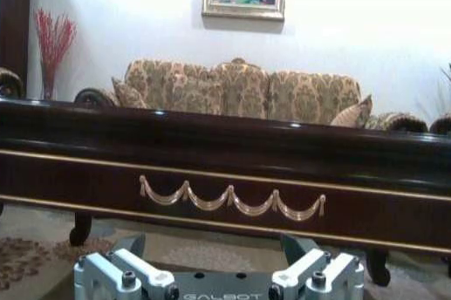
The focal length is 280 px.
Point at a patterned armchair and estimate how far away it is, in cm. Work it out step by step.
Location: (235, 88)
Edges: (124, 78), (360, 97)
Size in the image = √((360 − 124)² + (97 − 78)²) = 237 px
Actual size ≈ 198.5 cm
Distance from the camera = focal length × actual size ÷ size in the image = 280 × 198.5 ÷ 237 = 234.5 cm
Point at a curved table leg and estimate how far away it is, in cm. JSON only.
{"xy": [78, 235], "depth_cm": 145.6}
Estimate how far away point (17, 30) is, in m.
2.74
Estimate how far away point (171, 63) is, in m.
2.50
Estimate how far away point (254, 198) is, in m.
0.67
